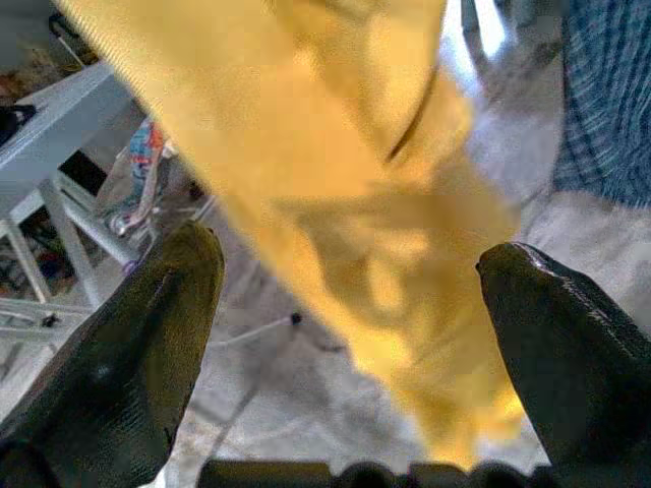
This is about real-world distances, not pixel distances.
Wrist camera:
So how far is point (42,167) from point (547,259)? 64.5 centimetres
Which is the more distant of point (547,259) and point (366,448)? Point (366,448)
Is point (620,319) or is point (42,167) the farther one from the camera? Point (42,167)
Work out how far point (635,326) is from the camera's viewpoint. 6.6 centimetres
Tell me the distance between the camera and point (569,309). 7.1 centimetres
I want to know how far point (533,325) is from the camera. 8.1 centimetres
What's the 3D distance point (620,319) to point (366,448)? 85.0 centimetres
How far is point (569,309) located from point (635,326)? 0.9 centimetres
